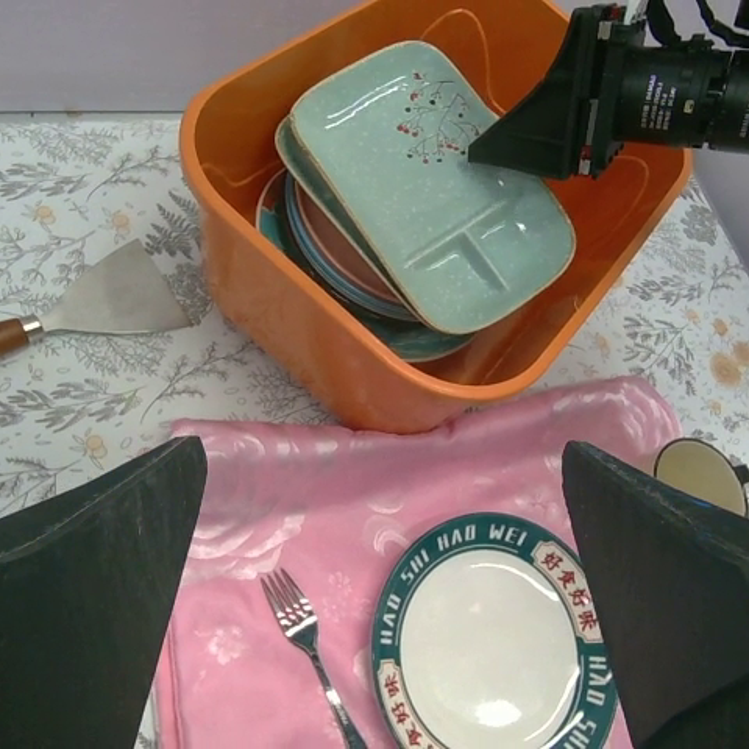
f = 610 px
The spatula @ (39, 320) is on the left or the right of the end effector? Left.
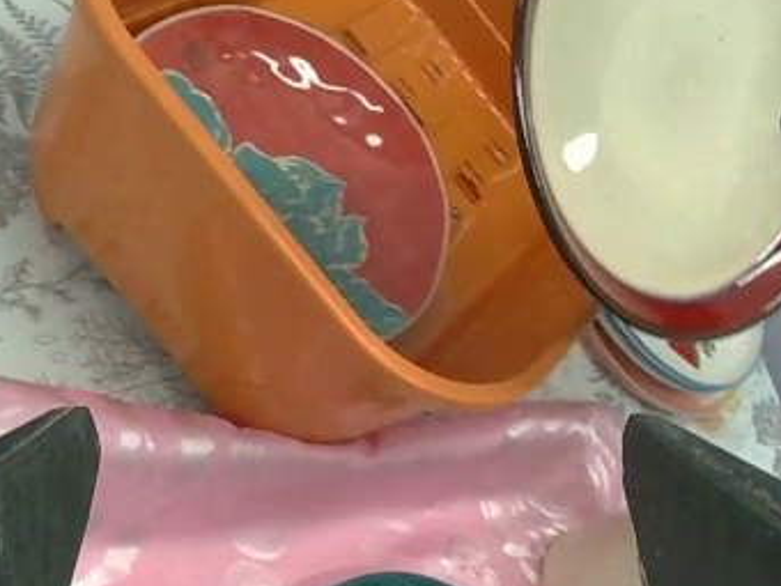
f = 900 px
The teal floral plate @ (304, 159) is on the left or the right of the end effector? Left.
